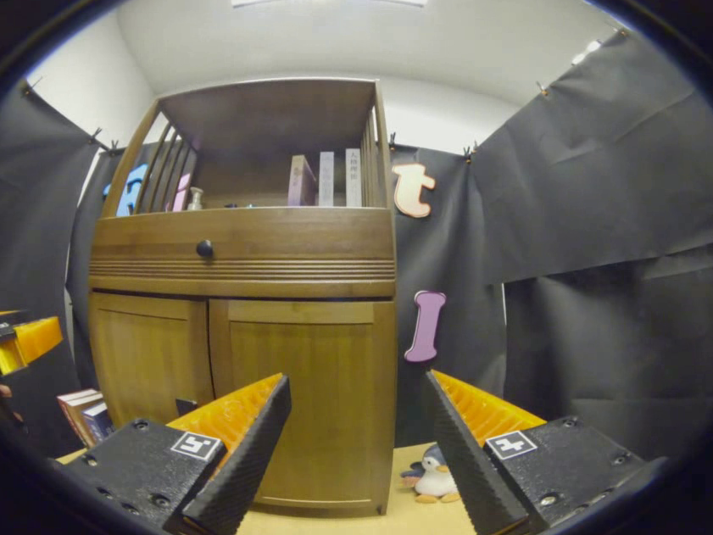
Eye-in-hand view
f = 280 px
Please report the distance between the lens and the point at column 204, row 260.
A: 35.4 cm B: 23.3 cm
A
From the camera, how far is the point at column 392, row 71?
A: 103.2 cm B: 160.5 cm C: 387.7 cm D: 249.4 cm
B
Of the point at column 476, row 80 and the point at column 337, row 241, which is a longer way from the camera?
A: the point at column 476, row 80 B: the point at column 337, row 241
A
